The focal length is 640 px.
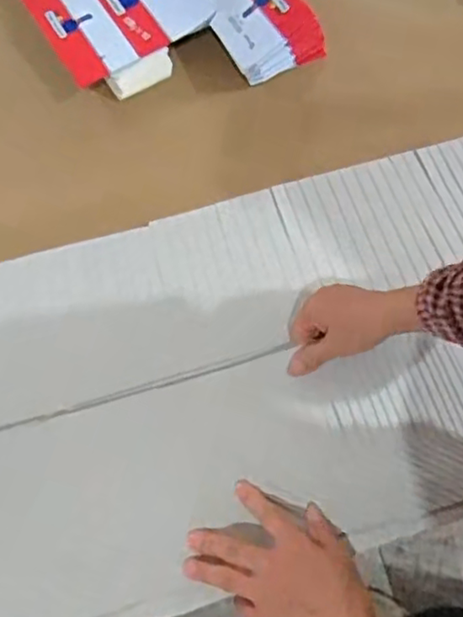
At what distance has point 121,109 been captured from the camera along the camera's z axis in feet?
2.631

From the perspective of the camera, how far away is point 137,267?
704 mm

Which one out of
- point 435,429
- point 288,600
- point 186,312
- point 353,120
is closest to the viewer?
point 288,600

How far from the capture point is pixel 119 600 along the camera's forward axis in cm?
60.3

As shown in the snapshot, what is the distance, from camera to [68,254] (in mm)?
721

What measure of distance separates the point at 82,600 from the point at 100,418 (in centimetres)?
14.7

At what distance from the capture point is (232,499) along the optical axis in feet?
2.023

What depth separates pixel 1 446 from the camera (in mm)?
659

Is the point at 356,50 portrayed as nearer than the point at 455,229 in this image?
No

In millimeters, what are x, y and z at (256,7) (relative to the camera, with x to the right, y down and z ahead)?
(30, -380, 767)

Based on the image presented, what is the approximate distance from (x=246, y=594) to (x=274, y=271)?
299mm

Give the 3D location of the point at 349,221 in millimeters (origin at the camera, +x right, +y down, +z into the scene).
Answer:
(135, -99, 718)

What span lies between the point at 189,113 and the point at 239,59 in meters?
0.093

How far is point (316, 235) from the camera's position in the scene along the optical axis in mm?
708

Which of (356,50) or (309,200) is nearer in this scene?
(309,200)

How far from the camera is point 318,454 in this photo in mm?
618

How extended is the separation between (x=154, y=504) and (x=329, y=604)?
0.192 m

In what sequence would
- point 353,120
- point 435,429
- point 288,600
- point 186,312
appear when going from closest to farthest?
point 288,600
point 435,429
point 186,312
point 353,120

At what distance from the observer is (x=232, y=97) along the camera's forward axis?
2.551 feet

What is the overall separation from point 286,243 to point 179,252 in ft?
0.384

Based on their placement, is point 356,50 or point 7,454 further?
point 356,50

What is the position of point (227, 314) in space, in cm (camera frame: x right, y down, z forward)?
(-0.3, 0.4, 68.8)

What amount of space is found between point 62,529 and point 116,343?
6.83 inches
